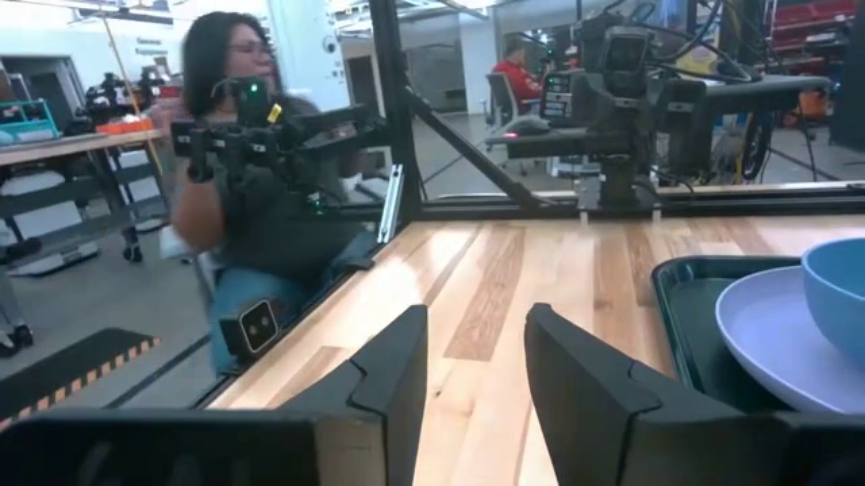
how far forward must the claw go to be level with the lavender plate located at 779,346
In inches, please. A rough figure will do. 8
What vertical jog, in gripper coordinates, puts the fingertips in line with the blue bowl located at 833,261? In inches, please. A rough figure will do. down: 3
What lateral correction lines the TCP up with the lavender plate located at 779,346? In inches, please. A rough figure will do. right: 10
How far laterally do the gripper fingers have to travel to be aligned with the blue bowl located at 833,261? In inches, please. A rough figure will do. right: 12
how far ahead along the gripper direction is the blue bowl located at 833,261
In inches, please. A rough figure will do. 9
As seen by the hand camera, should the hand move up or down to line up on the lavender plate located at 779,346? down
